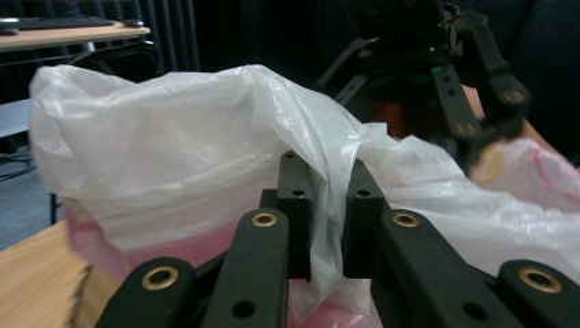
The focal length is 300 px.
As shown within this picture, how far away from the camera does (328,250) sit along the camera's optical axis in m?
0.088

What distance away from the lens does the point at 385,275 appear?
0.244ft

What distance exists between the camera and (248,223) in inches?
2.81

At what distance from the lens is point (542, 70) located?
3.794 feet

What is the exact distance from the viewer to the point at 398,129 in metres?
0.183

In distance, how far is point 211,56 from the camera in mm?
2153

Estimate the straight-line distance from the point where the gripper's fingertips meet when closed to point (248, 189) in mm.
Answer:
39

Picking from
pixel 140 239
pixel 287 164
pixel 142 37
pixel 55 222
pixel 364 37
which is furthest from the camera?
pixel 142 37

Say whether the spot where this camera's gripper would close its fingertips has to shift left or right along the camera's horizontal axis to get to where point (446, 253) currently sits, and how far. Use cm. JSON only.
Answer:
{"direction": "right", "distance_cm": 2.3}

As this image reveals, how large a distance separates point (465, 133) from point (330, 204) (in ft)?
0.183

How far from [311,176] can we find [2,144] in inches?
91.00

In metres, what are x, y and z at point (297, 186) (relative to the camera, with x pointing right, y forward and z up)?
(0.002, 0.085, -0.006)

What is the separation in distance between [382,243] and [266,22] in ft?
6.359

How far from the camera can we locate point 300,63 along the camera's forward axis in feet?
5.881

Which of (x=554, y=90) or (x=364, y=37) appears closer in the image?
(x=364, y=37)

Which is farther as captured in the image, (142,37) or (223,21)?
(223,21)

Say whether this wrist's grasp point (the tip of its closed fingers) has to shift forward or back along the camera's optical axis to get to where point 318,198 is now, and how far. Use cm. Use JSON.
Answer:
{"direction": "back", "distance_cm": 2.3}

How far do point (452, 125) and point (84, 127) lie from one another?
0.514ft

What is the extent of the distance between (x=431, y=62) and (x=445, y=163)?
6.7 cm

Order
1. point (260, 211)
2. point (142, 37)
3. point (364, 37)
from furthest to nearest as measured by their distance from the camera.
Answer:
point (142, 37) → point (364, 37) → point (260, 211)

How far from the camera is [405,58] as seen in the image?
0.162 meters

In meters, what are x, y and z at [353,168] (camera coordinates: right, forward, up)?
(0.020, 0.096, -0.001)

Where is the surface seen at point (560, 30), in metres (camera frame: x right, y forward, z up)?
(0.990, 1.085, 0.491)

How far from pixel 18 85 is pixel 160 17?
86.1cm

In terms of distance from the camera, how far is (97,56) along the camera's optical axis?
1004 millimetres

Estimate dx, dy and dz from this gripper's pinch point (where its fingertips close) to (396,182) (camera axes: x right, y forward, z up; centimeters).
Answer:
(3.1, 0.1, 0.0)

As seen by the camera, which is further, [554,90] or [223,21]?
[223,21]
